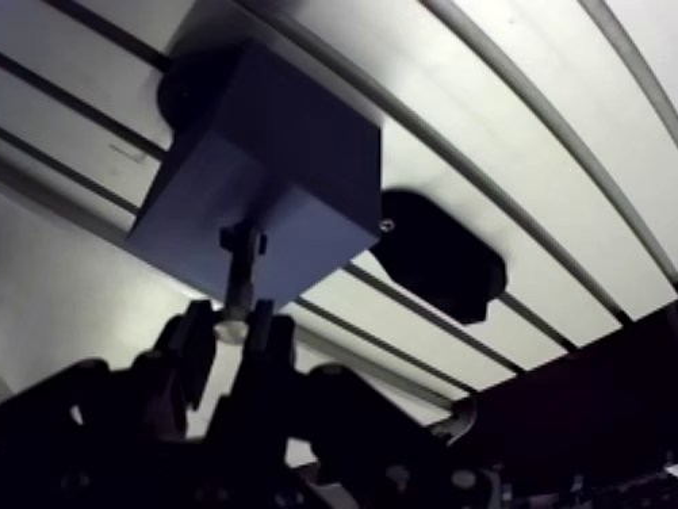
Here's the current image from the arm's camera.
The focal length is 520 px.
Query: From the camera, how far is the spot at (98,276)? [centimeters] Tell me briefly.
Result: 32.3 centimetres or so.
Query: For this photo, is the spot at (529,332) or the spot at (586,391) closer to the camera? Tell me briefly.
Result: Looks like the spot at (529,332).
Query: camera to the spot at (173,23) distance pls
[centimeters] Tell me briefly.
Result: Approximately 20.0 centimetres.
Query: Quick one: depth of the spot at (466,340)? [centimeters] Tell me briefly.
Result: Around 37.5 centimetres.
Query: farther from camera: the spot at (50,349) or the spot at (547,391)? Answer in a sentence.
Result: The spot at (547,391) is the farther one.
